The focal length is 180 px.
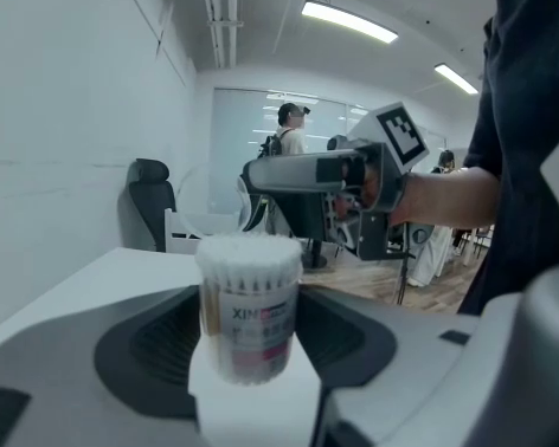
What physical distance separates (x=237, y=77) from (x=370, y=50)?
2.523 meters

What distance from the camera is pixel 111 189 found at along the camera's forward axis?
2.288 feet

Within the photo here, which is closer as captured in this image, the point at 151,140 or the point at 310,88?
the point at 151,140

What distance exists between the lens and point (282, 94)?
2.233 m

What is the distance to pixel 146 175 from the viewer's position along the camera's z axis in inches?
36.49

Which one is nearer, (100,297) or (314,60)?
(100,297)

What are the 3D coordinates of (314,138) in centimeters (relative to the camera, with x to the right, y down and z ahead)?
(56.4, -127.4, 254.0)

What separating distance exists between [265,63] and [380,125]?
116.80 inches

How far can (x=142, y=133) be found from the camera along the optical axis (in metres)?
0.912

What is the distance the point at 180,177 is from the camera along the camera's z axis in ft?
5.978

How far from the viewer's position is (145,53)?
659 millimetres

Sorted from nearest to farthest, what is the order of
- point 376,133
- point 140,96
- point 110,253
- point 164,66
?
point 376,133
point 110,253
point 140,96
point 164,66

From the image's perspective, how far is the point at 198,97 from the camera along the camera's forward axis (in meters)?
1.961

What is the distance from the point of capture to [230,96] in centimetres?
208.0

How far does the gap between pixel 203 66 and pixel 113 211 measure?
2.491 m

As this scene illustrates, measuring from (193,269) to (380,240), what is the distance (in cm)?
48.1

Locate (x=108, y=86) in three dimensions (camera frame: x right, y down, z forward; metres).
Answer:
(-0.837, -0.671, 0.476)
